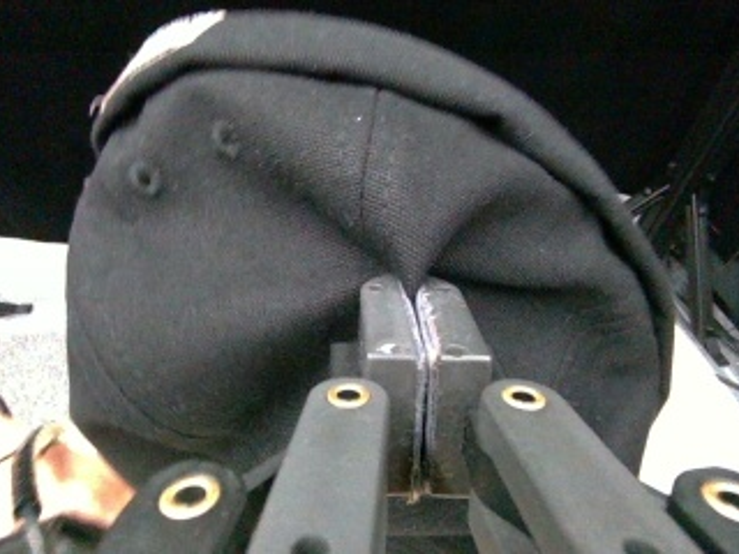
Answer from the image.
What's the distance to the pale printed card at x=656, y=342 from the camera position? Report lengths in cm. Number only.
Can't see any pale printed card
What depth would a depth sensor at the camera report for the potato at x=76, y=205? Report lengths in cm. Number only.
Not found
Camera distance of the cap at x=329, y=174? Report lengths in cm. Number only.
10.5
